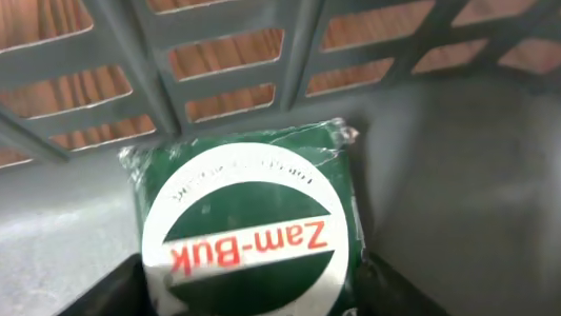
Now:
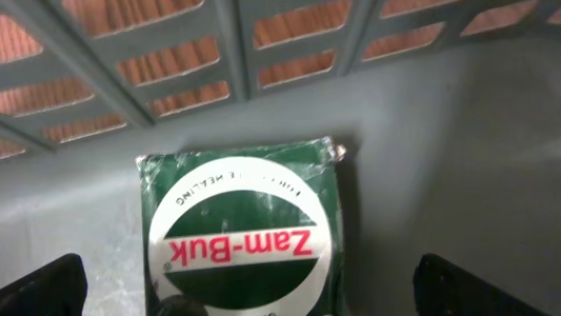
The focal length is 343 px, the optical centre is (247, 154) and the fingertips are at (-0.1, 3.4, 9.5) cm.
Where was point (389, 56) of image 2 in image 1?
[336, 91]
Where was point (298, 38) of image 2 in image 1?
[227, 70]
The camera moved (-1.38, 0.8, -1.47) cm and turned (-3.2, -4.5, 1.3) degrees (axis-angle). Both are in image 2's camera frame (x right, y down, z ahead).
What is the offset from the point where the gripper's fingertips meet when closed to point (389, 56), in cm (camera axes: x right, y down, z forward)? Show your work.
Match in image 1: (336, 91)
Lens distortion: small
Without the rotation = (336, 91) rotated by (3.2, 4.5, -1.3) degrees = (365, 67)
Shift in x = 365 - 389 = -24 px
Pixels from centre = 365 - 247 = 118 px
Depth = (focal length × move right - pixels from centre × move ahead) / shift = (343 × (-1.38) - 118 × (-1.47)) / (-24) = (-473.34 - (-173.46)) / (-24) = -299.88 / (-24) = 12.5 cm
Right of the camera = (x - centre x) × depth / focal length = (389 - 247) × 12.5 / 343 = 5.2 cm
Down from the camera = (y - centre y) × depth / focal length = (56 - 154) × 12.5 / 343 = -3.6 cm
From the fingertips = (right, down, depth) - fingertips = (5.2, -3.6, 12.5) - (-0.1, 3.4, 9.5) = (5.3, -7.0, 3.0) cm
Between the fingers? no
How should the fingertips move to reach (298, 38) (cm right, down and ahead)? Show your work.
Match in image 1: (227, 70)
Lens distortion: small
Without the rotation = (227, 70) rotated by (3.2, 4.5, -1.3) degrees = (252, 50)
Shift in x = 252 - 298 = -46 px
Pixels from centre = 252 - 247 = 5 px
Depth = (focal length × move right - pixels from centre × move ahead) / shift = (343 × (-1.38) - 5 × (-1.47)) / (-46) = (-473.34 - (-7.35)) / (-46) = -465.99 / (-46) = 10.1 cm
Right of the camera = (x - centre x) × depth / focal length = (298 - 247) × 10.1 / 343 = 1.5 cm
Down from the camera = (y - centre y) × depth / focal length = (38 - 154) × 10.1 / 343 = -3.4 cm
From the fingertips = (right, down, depth) - fingertips = (1.5, -3.4, 10.1) - (-0.1, 3.4, 9.5) = (1.6, -6.8, 0.6) cm
Between the fingers? no
